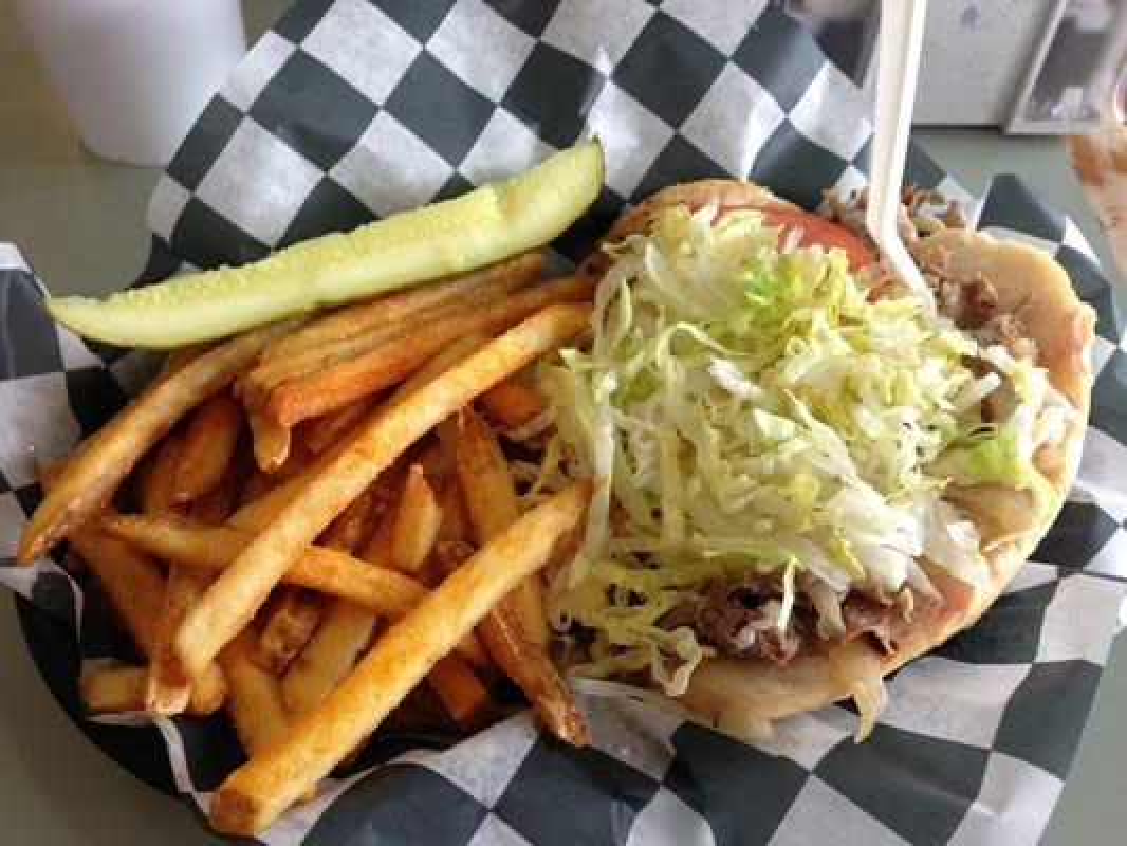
[INFO] the pickle spear end-to-end length: 132 mm
[INFO] the cheesesteak sandwich - width: 137 mm
[INFO] distance from the tomato slice at (817, 233) to the cheesesteak sandwich at (804, 451): 82 mm
